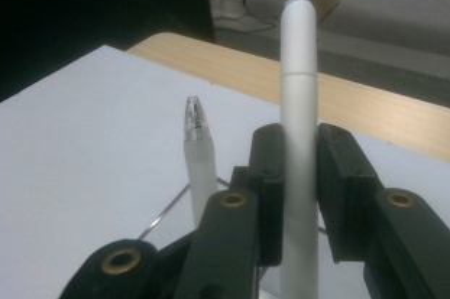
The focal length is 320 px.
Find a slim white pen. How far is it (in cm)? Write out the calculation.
Position in the image: (198, 139)
Edge pixels: (187, 162), (214, 159)
Size in pixels = √((214 − 187)² + (162 − 159)²) = 27 px
True size ≈ 1.0 cm
Depth = focal length × true size / size in pixels = 320 × 1.0 / 27 = 11.9 cm
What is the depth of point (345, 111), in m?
0.336
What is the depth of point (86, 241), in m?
0.224
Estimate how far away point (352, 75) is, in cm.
150.7
